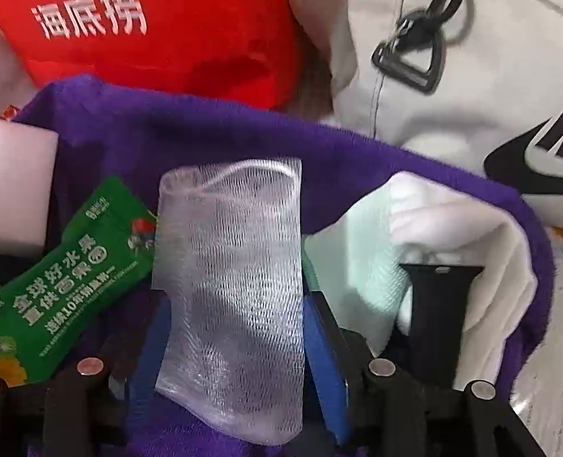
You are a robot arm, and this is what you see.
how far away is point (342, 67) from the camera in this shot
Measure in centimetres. about 18.3 centimetres
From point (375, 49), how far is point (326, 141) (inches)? about 2.2 inches
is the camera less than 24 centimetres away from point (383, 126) yes
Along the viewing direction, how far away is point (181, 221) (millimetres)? about 145 millimetres
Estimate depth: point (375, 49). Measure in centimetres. about 14.9 centimetres
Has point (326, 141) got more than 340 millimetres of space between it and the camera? no
